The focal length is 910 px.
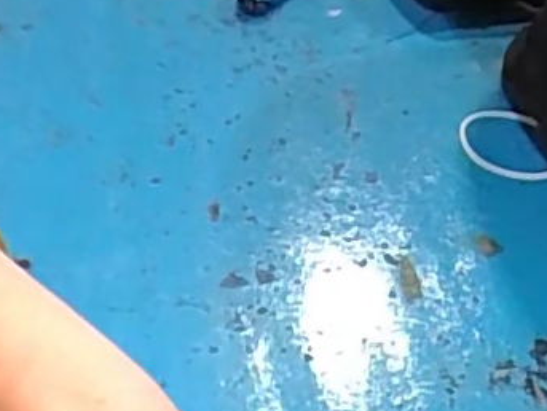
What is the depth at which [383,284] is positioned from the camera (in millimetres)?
328

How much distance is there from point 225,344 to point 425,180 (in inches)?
4.71

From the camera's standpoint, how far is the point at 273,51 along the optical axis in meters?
0.434

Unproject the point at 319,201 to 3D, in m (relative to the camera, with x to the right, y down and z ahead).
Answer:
(0.018, -0.001, 0.356)

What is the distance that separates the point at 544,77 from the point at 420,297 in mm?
137

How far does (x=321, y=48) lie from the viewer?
1.448ft

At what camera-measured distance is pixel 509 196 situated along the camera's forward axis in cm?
37.5

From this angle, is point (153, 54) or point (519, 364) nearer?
point (519, 364)

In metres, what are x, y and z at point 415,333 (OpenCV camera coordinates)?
(0.048, 0.044, 0.312)

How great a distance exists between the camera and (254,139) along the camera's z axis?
1.251ft

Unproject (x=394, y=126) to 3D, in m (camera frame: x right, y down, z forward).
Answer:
(0.052, -0.034, 0.398)

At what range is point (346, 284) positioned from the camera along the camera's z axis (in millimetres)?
327

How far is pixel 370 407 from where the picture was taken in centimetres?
28.7

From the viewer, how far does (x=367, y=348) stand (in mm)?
307

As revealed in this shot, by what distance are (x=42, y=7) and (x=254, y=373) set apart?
0.243 m

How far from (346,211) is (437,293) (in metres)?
0.050

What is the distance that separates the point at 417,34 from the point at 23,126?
0.201 meters

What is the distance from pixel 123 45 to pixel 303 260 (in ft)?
0.496

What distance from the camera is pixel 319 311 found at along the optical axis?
0.316 meters

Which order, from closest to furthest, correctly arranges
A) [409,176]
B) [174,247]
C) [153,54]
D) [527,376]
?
[527,376] < [174,247] < [409,176] < [153,54]

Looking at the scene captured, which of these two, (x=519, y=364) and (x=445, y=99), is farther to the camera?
(x=445, y=99)

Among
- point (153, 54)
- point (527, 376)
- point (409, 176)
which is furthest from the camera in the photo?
point (153, 54)

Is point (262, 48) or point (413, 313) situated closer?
point (413, 313)
